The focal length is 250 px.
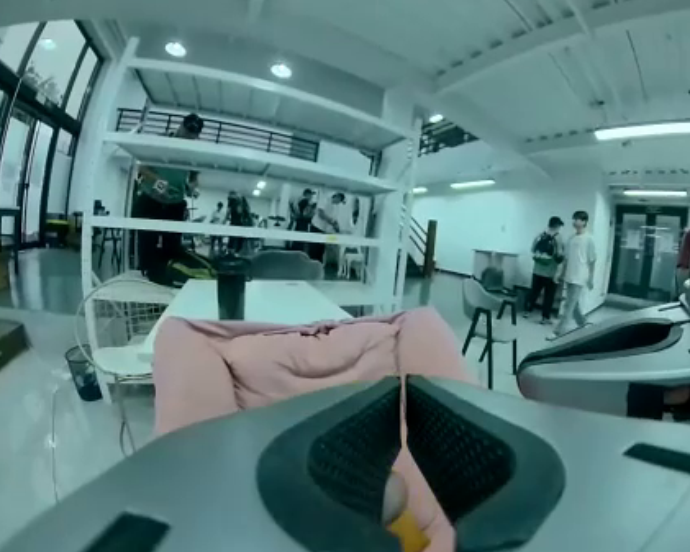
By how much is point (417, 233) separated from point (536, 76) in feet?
12.09

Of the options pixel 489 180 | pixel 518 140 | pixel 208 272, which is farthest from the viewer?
pixel 489 180

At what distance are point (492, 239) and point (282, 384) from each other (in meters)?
5.17

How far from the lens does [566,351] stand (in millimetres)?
118

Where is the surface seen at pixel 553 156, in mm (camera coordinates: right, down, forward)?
(3500, -2063, 3011)

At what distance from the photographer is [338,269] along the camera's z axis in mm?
4587

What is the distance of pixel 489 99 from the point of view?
7.320 ft

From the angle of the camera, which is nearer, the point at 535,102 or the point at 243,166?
the point at 243,166

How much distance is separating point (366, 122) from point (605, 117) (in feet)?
10.09

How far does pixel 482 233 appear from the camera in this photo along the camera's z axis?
15.221ft

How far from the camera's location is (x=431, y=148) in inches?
176.44

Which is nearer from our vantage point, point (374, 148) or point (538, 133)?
point (374, 148)

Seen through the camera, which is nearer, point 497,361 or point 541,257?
point 497,361

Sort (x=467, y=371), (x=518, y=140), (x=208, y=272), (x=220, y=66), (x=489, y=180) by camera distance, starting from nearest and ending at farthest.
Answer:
1. (x=467, y=371)
2. (x=208, y=272)
3. (x=220, y=66)
4. (x=518, y=140)
5. (x=489, y=180)

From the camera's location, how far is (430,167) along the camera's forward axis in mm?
4929

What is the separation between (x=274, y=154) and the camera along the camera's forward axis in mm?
1359

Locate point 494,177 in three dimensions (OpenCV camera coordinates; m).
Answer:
(3.072, -2.076, 4.332)

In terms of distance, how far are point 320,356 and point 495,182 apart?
5.38 meters

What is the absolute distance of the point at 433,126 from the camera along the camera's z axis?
424.8cm

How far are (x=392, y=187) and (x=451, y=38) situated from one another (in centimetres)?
157.8

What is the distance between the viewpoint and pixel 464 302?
1.80 meters

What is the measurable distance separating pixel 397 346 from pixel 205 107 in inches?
81.73

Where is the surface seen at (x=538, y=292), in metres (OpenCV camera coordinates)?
(3.166, 0.341, 3.340)
